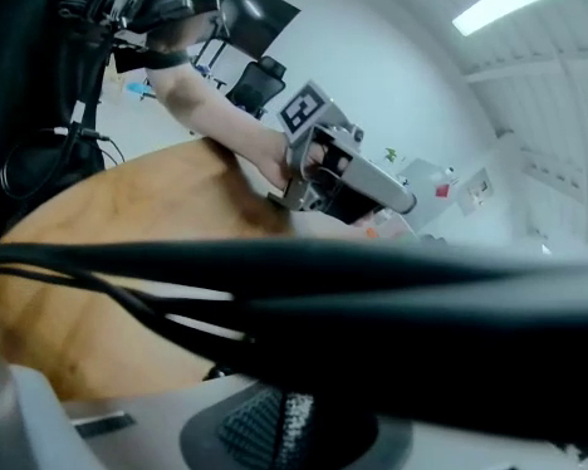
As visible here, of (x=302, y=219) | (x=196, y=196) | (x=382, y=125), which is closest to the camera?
(x=196, y=196)

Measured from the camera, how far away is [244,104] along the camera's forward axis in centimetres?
213.4

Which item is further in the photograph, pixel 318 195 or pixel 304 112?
pixel 318 195

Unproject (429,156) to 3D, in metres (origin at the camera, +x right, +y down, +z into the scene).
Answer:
(1.828, -1.142, 2.229)

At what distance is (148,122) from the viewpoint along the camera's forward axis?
203.7 cm

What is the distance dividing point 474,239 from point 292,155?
153.64 inches

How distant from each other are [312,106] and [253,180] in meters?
0.14

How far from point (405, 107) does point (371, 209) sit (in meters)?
2.78

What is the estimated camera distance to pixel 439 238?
8.504 feet

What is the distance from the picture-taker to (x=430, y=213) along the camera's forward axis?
220.3cm

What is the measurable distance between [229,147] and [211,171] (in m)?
0.07

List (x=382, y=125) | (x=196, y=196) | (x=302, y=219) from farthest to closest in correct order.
1. (x=382, y=125)
2. (x=302, y=219)
3. (x=196, y=196)

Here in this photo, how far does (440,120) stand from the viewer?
6.640 feet

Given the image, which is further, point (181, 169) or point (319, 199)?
point (319, 199)

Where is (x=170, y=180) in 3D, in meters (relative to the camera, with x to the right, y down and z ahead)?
(-0.132, -0.062, 0.185)

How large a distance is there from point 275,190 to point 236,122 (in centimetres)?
12.3

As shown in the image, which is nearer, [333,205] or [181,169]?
[181,169]

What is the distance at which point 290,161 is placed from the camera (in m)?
0.23

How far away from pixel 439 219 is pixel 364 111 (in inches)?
75.32

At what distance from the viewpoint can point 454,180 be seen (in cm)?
218.3

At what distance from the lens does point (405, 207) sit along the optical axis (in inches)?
7.89

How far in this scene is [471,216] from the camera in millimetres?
2425

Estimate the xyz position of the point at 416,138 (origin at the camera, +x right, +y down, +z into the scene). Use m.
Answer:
(1.600, -1.336, 2.177)
